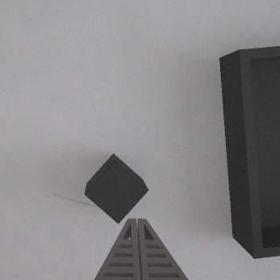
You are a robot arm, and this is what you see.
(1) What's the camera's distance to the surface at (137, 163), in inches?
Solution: 8.4 inches
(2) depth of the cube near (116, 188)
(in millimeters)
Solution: 185 millimeters
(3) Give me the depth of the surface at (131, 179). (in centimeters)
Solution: 18.6 centimeters
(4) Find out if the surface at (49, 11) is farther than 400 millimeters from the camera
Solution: nope
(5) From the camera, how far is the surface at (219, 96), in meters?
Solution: 0.216 meters
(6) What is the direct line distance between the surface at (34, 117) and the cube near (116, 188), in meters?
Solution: 0.076 meters
